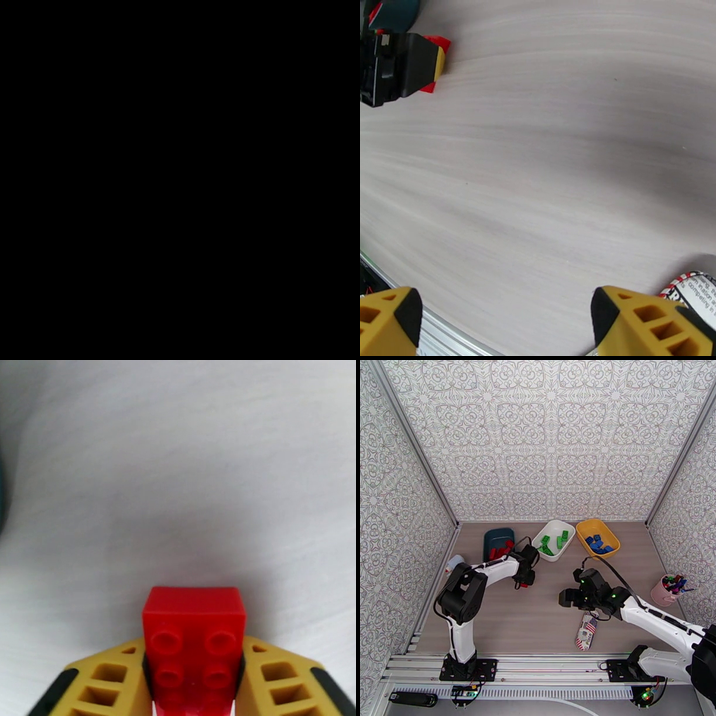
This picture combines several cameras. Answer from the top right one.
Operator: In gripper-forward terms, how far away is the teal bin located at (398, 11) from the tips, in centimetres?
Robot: 24.3 cm
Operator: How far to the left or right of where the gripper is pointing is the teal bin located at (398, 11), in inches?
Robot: left 5.7 in
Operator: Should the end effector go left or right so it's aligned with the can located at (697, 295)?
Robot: right
